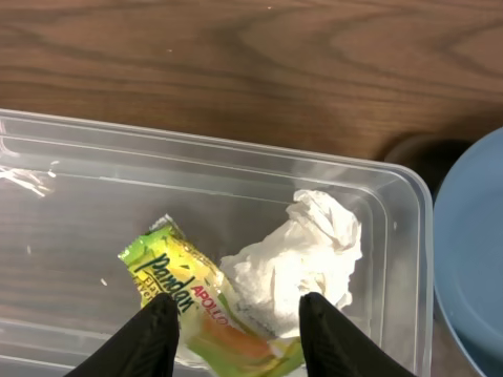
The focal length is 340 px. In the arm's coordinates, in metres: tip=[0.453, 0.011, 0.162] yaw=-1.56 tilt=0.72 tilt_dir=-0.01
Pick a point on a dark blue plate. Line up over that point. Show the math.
Dark blue plate: pixel (502, 201)
Going straight down, the gripper lands at: (229, 293)
Offset right in the picture ≈ 0.217 m
Offset up in the picture ≈ 0.073 m
Picture right, in the arm's axes = (cos(yaw), sin(yaw)) = (cos(-1.56), sin(-1.56)) = (0.011, -1.000)
Picture up, in the arm's axes = (-sin(yaw), cos(yaw)) = (1.000, 0.011)
Move = offset right × picture right + offset up × picture up = 0.217 × (0.011, -1.000) + 0.073 × (1.000, 0.011) = (0.075, -0.216) m
Target = tip + move = (0.453, 0.011) + (0.075, -0.216) = (0.528, -0.205) m
Distance to move = √(0.075² + (-0.216)²) = 0.229 m
Already lined up (within 0.02 m)? 0.229 ≥ 0.02, so no
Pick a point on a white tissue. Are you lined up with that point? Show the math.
White tissue: pixel (299, 263)
Going straight down, the gripper lands at: (229, 293)
Offset right in the picture ≈ 0.042 m
Offset up in the picture ≈ 0.020 m
Picture right, in the arm's axes = (cos(yaw), sin(yaw)) = (cos(-1.56), sin(-1.56)) = (0.011, -1.000)
Picture up, in the arm's axes = (-sin(yaw), cos(yaw)) = (1.000, 0.011)
Move = offset right × picture right + offset up × picture up = 0.042 × (0.011, -1.000) + 0.020 × (1.000, 0.011) = (0.020, -0.042) m
Target = tip + move = (0.453, 0.011) + (0.020, -0.042) = (0.473, -0.031) m
Distance to move = √(0.020² + (-0.042)²) = 0.047 m
Lined up (within 0.02 m)? 0.047 ≥ 0.02, so no
